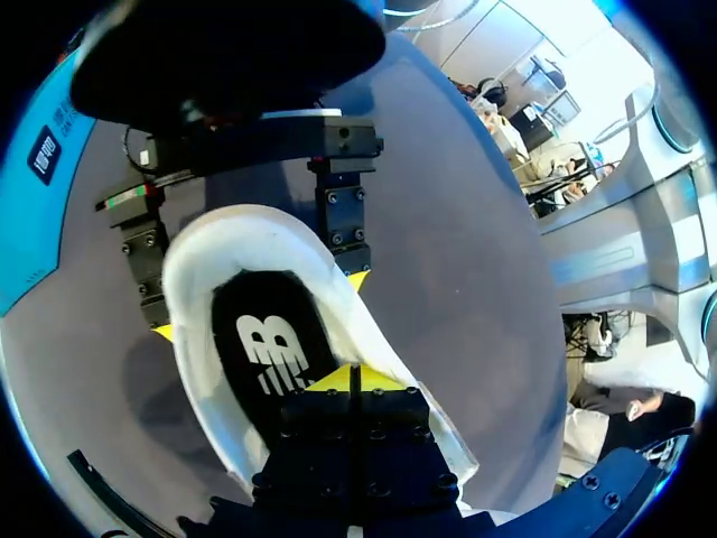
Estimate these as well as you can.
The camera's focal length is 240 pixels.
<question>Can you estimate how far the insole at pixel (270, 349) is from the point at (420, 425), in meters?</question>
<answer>Roughly 0.084 meters</answer>
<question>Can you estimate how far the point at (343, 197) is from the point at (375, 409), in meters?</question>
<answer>Roughly 0.089 meters</answer>
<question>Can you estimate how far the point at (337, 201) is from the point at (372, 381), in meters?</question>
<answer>Roughly 0.080 meters</answer>
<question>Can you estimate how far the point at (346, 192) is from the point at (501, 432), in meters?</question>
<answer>Roughly 0.310 meters</answer>
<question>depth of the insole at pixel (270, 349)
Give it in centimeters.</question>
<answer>Roughly 11.6 centimeters</answer>
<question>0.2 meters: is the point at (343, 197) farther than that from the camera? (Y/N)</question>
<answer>N</answer>
